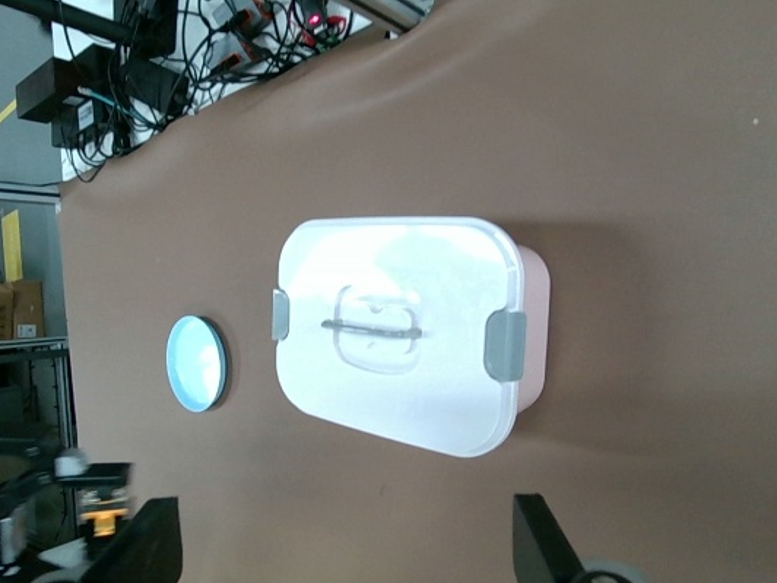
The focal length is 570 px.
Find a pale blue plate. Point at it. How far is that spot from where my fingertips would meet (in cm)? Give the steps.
Where the fingertips would meet: at (347, 506), depth ≈ 16.4 cm
Pale blue plate: at (197, 363), depth ≈ 110.5 cm
Forward = object depth − fingertip depth = 110.5 − 16.4 = 94.1 cm
Right of the fingertips ≈ -35.5 cm
Down from the fingertips ≈ 6.3 cm
Distance = √(forward² + right² + down²) = √(94.1² + (-35.5)² + 6.3²) = 100.8 cm
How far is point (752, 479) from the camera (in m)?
0.538
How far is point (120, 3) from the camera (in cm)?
119.1
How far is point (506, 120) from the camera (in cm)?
68.6
